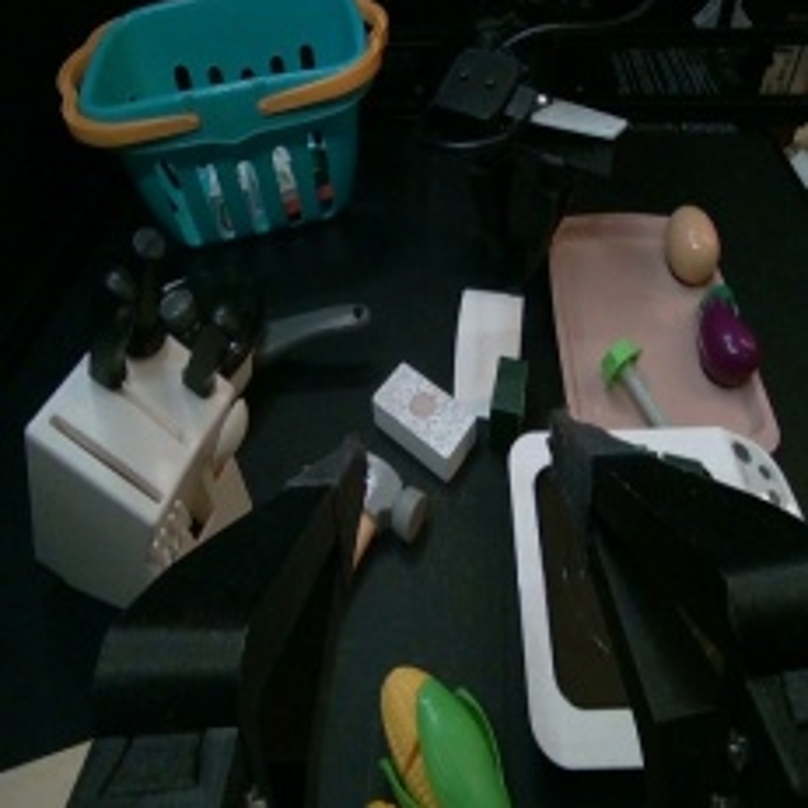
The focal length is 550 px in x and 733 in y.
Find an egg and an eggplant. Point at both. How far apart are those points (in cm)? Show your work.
Egg: at (697, 243), depth ≈ 45.4 cm
Eggplant: at (729, 341), depth ≈ 39.5 cm
Gap across the image ≈ 6.3 cm
Depth gap = 45.4 - 39.5 = 5.9 cm
Total distance = sqrt(gap across the image^2 + depth gap^2) = sqrt(6.3^2 + 5.9^2) = 8.6 cm
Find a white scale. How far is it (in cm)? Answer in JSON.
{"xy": [529, 585], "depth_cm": 30.0}
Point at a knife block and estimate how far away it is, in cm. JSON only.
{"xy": [124, 438], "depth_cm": 24.9}
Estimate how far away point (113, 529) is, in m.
0.259
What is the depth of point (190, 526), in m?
0.283
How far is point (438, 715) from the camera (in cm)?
25.4
